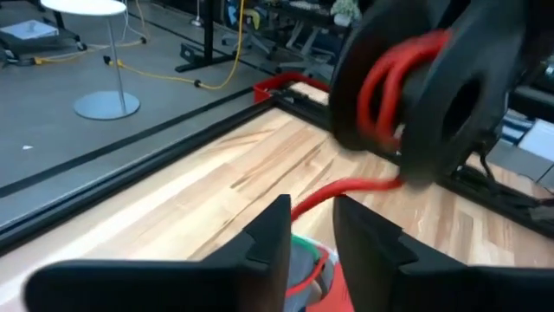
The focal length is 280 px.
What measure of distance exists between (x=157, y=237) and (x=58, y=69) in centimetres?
270.5

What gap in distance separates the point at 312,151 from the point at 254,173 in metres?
0.134

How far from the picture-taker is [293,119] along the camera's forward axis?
620 millimetres

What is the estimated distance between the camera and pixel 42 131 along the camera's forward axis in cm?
165.2

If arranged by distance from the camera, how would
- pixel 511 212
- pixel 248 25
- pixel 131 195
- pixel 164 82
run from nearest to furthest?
pixel 131 195 < pixel 511 212 < pixel 164 82 < pixel 248 25

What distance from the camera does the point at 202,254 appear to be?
32.6 cm

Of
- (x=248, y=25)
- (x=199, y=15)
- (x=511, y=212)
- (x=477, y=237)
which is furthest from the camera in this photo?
(x=199, y=15)

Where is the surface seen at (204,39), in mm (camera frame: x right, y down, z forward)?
(-748, -1189, 2779)

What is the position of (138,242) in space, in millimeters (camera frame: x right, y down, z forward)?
(-165, 97, 323)

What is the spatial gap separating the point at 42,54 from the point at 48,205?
9.677ft

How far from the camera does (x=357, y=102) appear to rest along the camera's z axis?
10.6 centimetres

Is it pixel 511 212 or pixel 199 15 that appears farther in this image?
pixel 199 15

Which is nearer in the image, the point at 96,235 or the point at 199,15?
the point at 96,235

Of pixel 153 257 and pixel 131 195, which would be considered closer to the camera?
pixel 153 257

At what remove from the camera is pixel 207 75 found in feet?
8.830

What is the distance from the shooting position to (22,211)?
1.206 metres

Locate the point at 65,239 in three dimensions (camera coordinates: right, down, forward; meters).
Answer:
(-0.240, 0.090, 0.309)

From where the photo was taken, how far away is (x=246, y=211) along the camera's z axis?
0.389 m

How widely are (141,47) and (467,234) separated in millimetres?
3373

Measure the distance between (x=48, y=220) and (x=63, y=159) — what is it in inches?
58.81

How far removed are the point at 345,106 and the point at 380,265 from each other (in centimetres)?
6.1

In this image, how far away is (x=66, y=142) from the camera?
1.612m

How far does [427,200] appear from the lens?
477 millimetres
